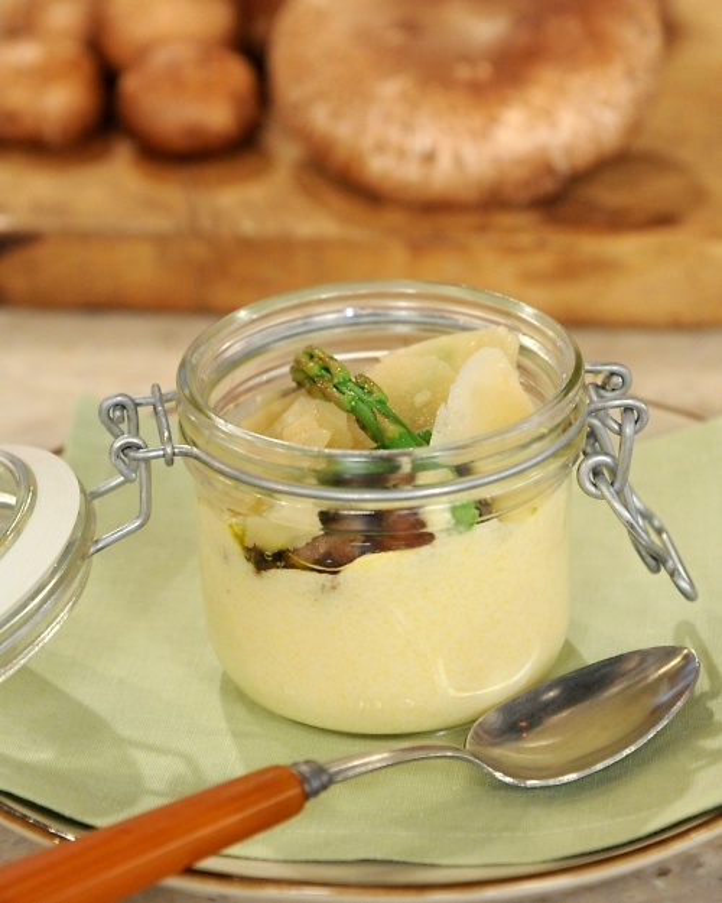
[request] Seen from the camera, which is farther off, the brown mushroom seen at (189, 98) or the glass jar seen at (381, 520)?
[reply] the brown mushroom
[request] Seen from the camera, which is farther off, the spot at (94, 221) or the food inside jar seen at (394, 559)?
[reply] the spot at (94, 221)
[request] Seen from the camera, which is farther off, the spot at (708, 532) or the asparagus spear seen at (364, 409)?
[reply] the spot at (708, 532)
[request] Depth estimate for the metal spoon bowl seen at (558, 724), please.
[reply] 37.2 centimeters
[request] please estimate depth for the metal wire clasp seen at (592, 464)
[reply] 37.9 centimeters
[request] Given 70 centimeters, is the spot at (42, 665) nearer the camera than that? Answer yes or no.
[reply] yes
